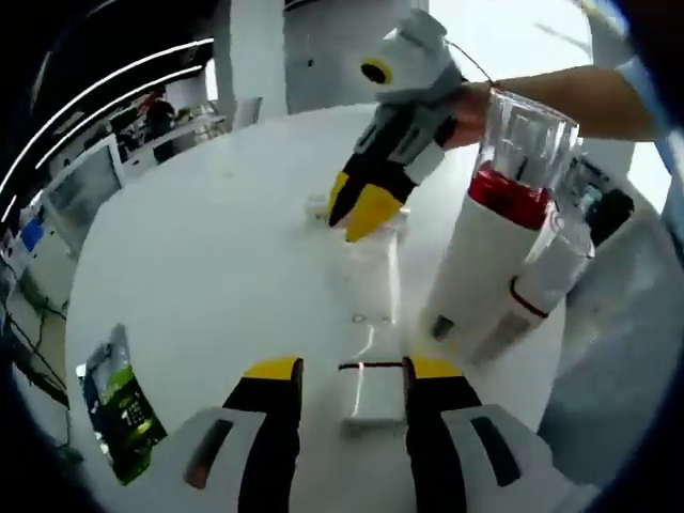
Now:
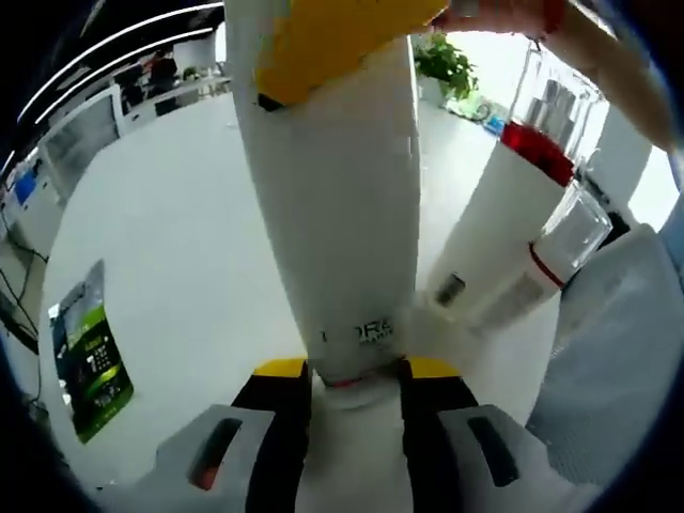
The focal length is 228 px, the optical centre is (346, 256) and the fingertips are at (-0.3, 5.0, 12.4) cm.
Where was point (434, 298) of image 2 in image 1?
[427, 333]
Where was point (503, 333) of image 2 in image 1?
[498, 362]
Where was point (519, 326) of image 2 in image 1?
[513, 354]
